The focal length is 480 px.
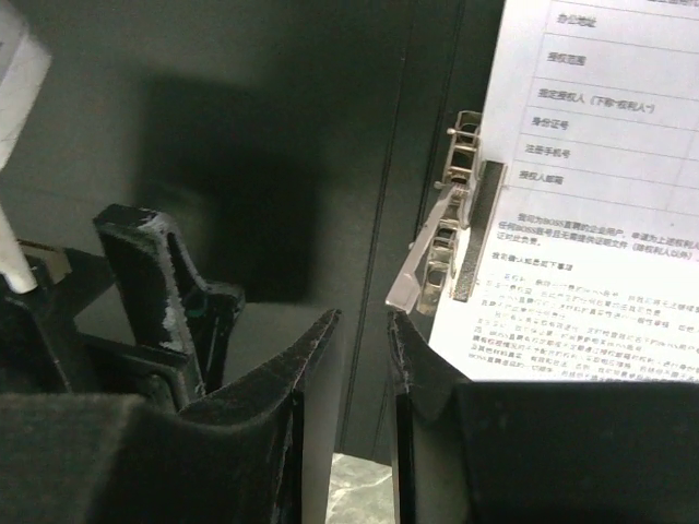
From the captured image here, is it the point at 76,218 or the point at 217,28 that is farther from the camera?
the point at 76,218

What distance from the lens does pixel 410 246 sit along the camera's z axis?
0.228m

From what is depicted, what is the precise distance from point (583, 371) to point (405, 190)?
0.416ft

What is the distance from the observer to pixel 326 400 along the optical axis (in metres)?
0.114

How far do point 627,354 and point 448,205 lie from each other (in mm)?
116

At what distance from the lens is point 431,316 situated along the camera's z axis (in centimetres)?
23.9

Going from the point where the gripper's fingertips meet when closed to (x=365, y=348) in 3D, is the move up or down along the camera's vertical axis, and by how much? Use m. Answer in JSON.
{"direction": "down", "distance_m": 0.029}

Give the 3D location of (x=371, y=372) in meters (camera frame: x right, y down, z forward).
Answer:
(0.013, 0.061, 0.261)

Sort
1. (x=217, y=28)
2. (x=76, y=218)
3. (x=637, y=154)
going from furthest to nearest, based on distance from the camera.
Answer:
(x=76, y=218) > (x=217, y=28) > (x=637, y=154)

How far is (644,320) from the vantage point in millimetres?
212

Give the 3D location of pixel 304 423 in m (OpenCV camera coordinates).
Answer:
(-0.008, 0.028, 0.084)

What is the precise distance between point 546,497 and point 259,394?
0.060 metres

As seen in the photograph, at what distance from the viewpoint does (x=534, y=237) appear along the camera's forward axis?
21.0 cm

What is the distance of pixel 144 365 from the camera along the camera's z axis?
169 millimetres

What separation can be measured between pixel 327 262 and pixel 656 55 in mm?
168

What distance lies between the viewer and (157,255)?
5.78 inches

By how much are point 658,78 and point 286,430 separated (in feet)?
0.640

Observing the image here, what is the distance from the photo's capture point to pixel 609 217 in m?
0.200

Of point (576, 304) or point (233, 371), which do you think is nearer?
point (576, 304)

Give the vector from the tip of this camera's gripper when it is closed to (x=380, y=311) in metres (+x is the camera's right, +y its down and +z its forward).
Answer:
(0.011, 0.008, 0.097)

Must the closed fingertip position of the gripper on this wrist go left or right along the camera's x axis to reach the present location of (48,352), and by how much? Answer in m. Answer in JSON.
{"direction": "left", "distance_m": 0.094}

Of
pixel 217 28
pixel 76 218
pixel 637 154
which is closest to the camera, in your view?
pixel 637 154

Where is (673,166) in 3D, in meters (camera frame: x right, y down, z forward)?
(0.135, -0.040, 0.187)

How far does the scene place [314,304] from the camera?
0.253 metres

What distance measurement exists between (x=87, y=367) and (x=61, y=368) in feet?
0.033

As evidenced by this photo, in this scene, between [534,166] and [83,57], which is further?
[83,57]

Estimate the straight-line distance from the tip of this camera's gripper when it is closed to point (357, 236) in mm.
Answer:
90
